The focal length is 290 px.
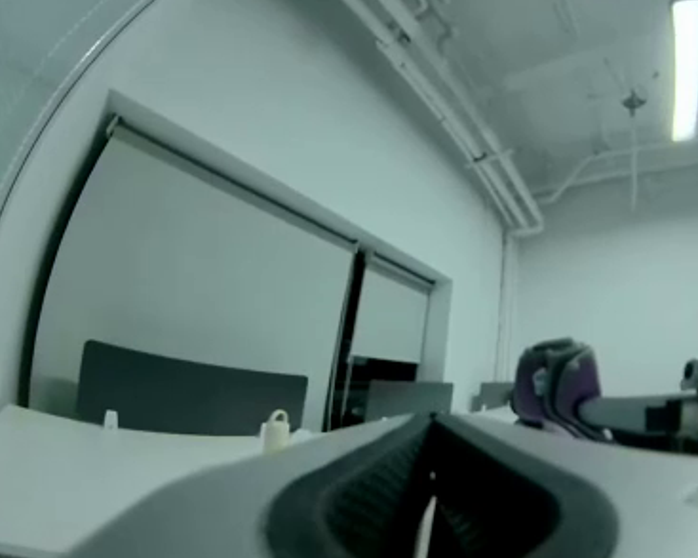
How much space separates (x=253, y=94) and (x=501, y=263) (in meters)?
2.714

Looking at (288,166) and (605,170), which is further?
(605,170)

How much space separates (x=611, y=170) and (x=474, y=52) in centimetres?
196.9

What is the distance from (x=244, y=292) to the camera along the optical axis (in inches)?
49.81

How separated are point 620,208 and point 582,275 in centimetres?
89.6

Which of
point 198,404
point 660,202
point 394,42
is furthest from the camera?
point 660,202

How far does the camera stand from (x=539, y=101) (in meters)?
1.991

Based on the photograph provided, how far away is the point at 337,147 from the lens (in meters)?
1.456

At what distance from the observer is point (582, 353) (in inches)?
7.33

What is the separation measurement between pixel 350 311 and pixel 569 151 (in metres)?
2.888

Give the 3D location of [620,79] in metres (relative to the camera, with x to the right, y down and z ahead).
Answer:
(2.137, -1.715, 1.401)

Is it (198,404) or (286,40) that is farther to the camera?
(286,40)

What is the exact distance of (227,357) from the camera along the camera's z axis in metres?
1.193

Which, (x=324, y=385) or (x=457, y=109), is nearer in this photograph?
(x=324, y=385)

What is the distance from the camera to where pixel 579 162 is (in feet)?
7.970

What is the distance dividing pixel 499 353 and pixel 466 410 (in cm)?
80.7

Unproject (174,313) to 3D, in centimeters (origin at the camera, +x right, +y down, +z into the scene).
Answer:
(-68.1, 13.0, 107.8)

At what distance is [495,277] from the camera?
2.663m

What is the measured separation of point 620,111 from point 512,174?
133.6 centimetres

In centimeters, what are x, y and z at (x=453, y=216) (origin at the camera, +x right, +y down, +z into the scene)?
(82.8, -51.4, 217.2)

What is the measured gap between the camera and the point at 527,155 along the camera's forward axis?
2.617m

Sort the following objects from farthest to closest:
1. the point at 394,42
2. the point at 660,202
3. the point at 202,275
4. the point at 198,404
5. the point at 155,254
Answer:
the point at 660,202 → the point at 394,42 → the point at 202,275 → the point at 155,254 → the point at 198,404

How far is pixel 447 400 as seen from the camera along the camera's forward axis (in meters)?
1.804
